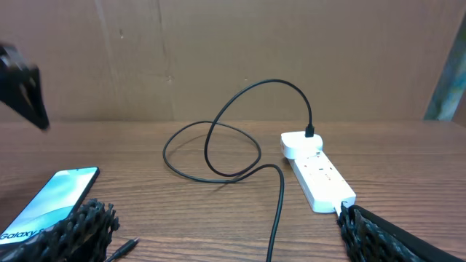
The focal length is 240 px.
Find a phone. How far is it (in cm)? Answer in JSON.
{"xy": [57, 200], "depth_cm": 35.6}
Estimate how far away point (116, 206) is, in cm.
35.6
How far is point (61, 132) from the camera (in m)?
0.591
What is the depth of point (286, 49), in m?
0.551
